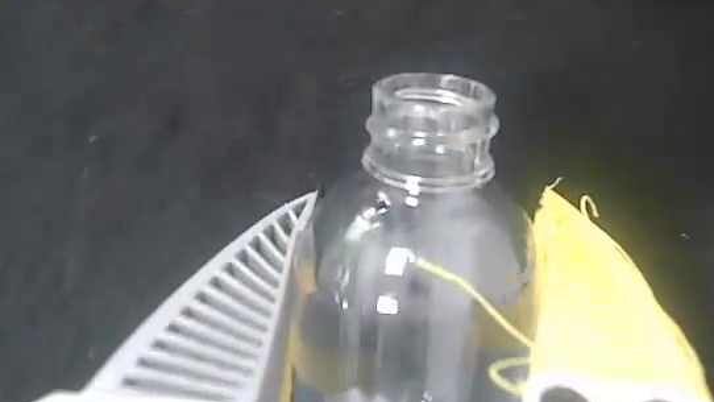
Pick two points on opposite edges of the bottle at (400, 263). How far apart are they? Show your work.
Real size ~ 4.3 cm
Edges: (293, 260), (532, 267)
Size in pixels = sqrt((532 - 293)**2 + (267 - 260)**2) = 239 px
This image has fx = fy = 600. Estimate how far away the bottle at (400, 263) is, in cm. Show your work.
Depth = focal length * real size / size in pixels = 600 * 4.3 / 239 = 10.8 cm
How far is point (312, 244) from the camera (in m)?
0.112
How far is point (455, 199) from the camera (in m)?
0.107
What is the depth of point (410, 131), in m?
0.106
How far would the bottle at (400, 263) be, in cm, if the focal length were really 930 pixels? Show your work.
Depth = focal length * real size / size in pixels = 930 * 4.3 / 239 = 16.7 cm
